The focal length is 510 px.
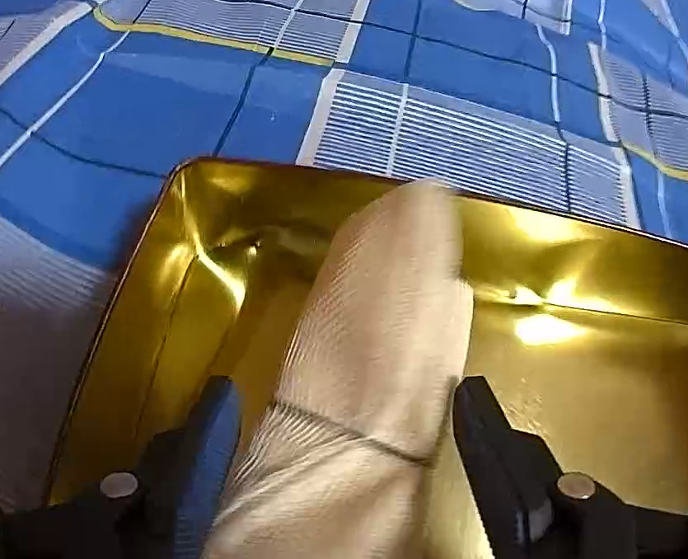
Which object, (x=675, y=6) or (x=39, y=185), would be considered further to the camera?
(x=675, y=6)

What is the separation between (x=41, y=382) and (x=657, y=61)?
0.542 meters

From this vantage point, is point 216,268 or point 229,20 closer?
point 216,268

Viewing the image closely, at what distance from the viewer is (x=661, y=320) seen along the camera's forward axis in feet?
0.679

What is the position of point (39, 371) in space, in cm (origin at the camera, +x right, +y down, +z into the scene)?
(-11.1, 3.5, 16.0)

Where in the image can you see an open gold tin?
(646,386)

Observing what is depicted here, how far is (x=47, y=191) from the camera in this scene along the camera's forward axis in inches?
7.62

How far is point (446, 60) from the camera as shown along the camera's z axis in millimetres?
285

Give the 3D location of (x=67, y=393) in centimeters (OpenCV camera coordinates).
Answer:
(-9.8, 4.2, 15.8)

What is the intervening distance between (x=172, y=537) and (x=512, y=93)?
0.945 ft

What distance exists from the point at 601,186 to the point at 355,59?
15.6cm

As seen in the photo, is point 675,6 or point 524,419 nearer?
point 524,419

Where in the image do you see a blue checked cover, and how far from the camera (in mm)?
[110, 105], 229 mm

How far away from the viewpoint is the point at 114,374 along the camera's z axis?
0.133m

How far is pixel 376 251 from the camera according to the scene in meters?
0.126

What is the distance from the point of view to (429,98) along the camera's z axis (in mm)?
261

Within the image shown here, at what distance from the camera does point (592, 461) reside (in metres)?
0.171

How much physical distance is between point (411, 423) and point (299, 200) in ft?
0.312

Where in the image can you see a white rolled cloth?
(358, 402)

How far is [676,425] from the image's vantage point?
0.182m
